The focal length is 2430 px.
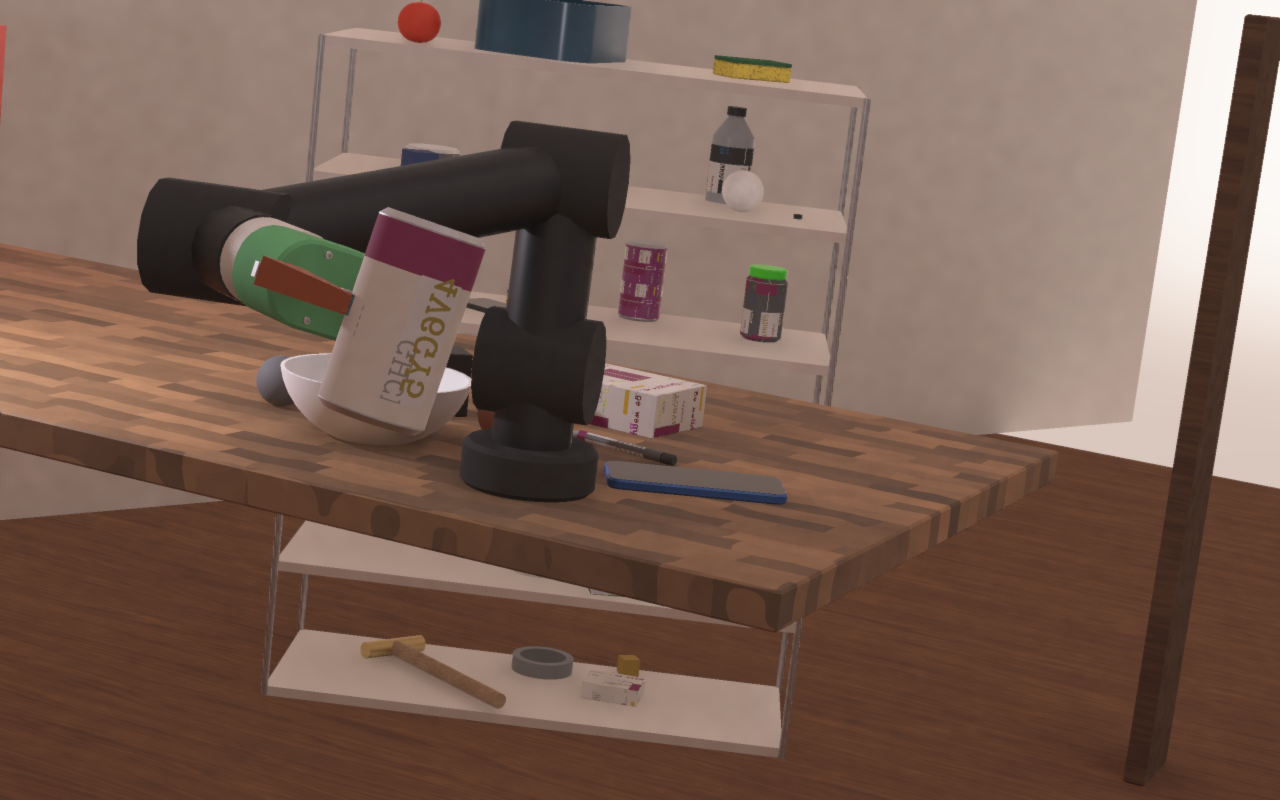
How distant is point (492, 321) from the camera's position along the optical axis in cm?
183.0

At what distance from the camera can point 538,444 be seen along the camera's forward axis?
1.834 meters

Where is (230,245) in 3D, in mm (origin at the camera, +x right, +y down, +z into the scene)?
(-266, -100, 1573)

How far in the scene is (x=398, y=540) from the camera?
177.6 centimetres

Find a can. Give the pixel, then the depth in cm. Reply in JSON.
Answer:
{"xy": [401, 322], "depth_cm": 139.7}

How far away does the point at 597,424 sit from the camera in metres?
2.128

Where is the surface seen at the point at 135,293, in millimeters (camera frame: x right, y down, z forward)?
(-527, -111, 2534)

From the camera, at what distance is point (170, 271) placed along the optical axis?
64.17 inches

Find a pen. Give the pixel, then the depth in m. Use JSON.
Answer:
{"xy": [626, 447], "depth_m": 2.025}

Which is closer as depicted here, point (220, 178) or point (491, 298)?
point (491, 298)

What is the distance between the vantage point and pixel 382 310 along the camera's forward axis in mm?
1398

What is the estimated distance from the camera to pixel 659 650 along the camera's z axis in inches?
165.30

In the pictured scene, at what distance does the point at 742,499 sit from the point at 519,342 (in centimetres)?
22.6

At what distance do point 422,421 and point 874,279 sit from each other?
4.729m

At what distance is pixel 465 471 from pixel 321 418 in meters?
0.153

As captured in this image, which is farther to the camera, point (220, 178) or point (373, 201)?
point (220, 178)

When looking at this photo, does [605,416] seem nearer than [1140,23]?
Yes

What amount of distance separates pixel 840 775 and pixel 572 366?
197.9 centimetres

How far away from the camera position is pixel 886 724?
393.5cm
